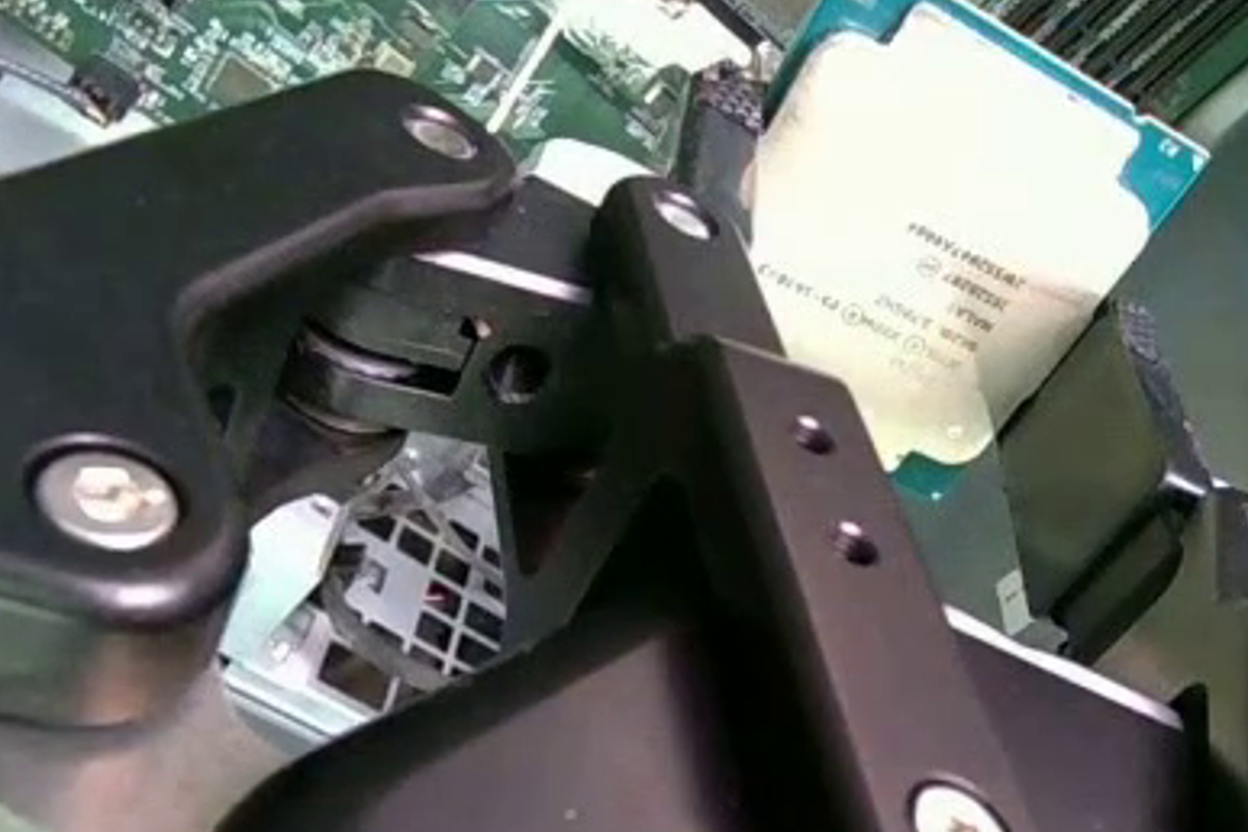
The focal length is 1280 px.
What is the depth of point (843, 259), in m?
0.157
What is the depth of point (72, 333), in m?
0.077
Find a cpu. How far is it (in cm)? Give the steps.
Location: (959, 188)
Opposite edges: (769, 131), (1080, 327)
Size in pixels = √((1080 − 769)² + (327 − 131)²) = 368 px
Real size ≈ 4.6 cm
Distance = focal length × real size ÷ size in pixels = 1280 × 4.6 ÷ 368 = 16.0 cm
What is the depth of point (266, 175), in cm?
9.7
